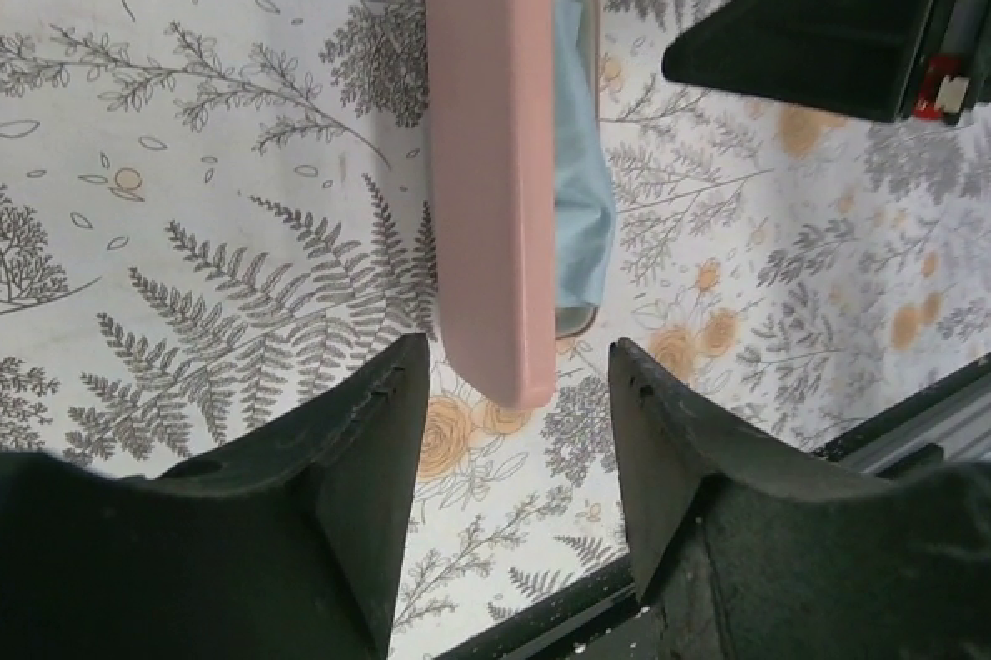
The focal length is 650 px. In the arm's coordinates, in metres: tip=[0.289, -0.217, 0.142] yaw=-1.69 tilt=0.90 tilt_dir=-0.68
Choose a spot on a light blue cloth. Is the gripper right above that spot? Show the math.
Light blue cloth: at (585, 214)
Spot straight below the gripper: (334, 274)
Gap right in the picture ~ 0.107 m
Gap up in the picture ~ 0.022 m
Picture right, in the arm's axes = (cos(yaw), sin(yaw)) = (cos(-1.69), sin(-1.69)) = (-0.119, -0.993)
Picture up, in the arm's axes = (-sin(yaw), cos(yaw)) = (0.993, -0.119)
Move = gap right * picture right + gap up * picture up = 0.107 * (-0.119, -0.993) + 0.022 * (0.993, -0.119) = (0.009, -0.109) m
Target = tip + move = (0.289, -0.217) + (0.009, -0.109) = (0.298, -0.326) m
Length of the move = sqrt(0.009**2 + (-0.109)**2) = 0.109 m
Lined up (within 0.02 m)? 0.109 >= 0.02, so no
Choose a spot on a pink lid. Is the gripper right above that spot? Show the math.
Pink lid: at (490, 27)
Spot straight below the gripper: (334, 274)
Gap right in the picture ~ 0.027 m
Gap up in the picture ~ 0.084 m
Picture right, in the arm's axes = (cos(yaw), sin(yaw)) = (cos(-1.69), sin(-1.69)) = (-0.119, -0.993)
Picture up, in the arm's axes = (-sin(yaw), cos(yaw)) = (0.993, -0.119)
Move = gap right * picture right + gap up * picture up = 0.027 * (-0.119, -0.993) + 0.084 * (0.993, -0.119) = (0.080, -0.037) m
Target = tip + move = (0.289, -0.217) + (0.080, -0.037) = (0.369, -0.254) m
Length of the move = sqrt(0.080**2 + (-0.037)**2) = 0.088 m
Lined up (within 0.02 m)? 0.088 >= 0.02, so no
